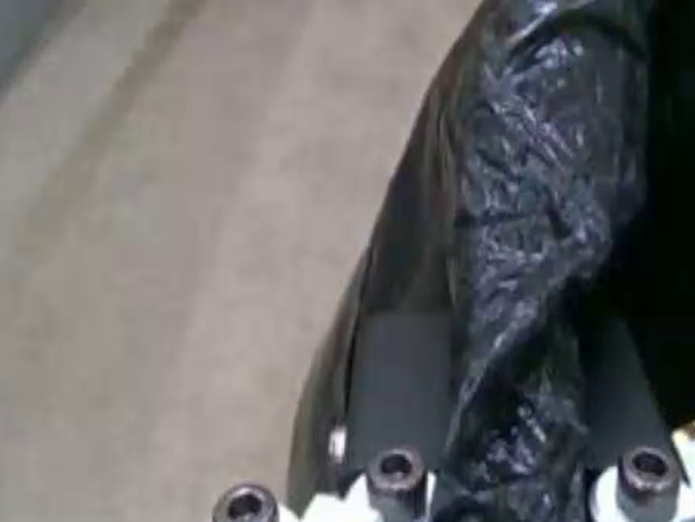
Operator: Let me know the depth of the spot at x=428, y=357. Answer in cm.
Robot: 11.1
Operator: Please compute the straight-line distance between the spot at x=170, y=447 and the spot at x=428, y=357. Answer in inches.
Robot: 18.4
